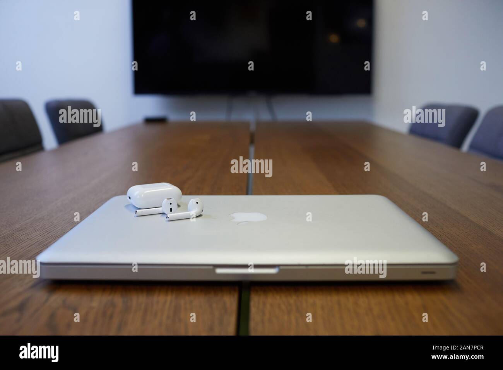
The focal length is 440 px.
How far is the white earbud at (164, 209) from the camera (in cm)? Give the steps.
Edges: (134, 213), (177, 204)
Physical size ≈ 4.2 cm
Size in pixels = sqrt((177 - 134)^2 + (213 - 204)^2) = 44 px
Distance from the camera = focal length * physical size / size in pixels = 440 * 4.2 / 44 = 42.0 cm
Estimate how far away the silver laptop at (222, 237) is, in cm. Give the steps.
Edges: (39, 255), (457, 255)
Physical size ≈ 32.8 cm
Size in pixels = 457 - 39 = 418 px
Distance from the camera = focal length * physical size / size in pixels = 440 * 32.8 / 418 = 34.5 cm
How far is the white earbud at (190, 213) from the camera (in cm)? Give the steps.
Edges: (167, 221), (201, 200)
Physical size ≈ 3.8 cm
Size in pixels = sqrt((201 - 167)^2 + (221 - 200)^2) = 40 px
Distance from the camera = focal length * physical size / size in pixels = 440 * 3.8 / 40 = 41.8 cm
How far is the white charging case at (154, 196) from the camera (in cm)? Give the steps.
Edges: (127, 198), (181, 192)
Physical size ≈ 5.6 cm
Size in pixels = sqrt((181 - 127)^2 + (198 - 192)^2) = 54 px
Distance from the camera = focal length * physical size / size in pixels = 440 * 5.6 / 54 = 45.6 cm
